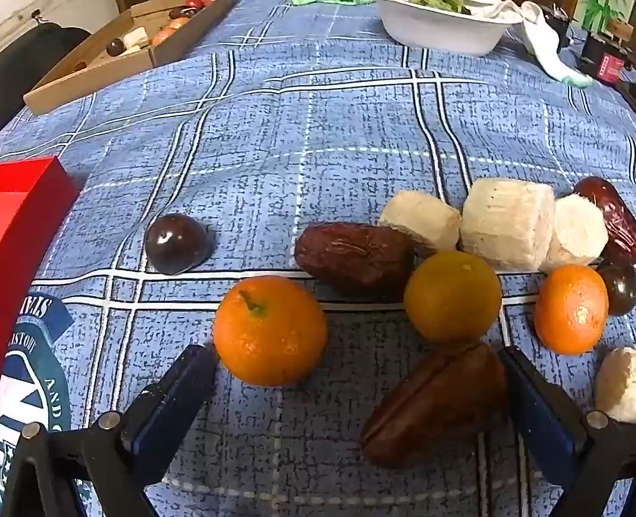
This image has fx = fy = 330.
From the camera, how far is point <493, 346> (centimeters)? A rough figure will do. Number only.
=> 11
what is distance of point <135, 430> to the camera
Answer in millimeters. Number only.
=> 64
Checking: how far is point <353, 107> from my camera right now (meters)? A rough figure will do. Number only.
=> 0.19
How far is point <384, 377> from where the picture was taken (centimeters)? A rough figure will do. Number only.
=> 11
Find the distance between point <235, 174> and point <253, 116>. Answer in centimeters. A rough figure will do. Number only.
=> 6
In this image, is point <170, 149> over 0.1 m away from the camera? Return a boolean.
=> True
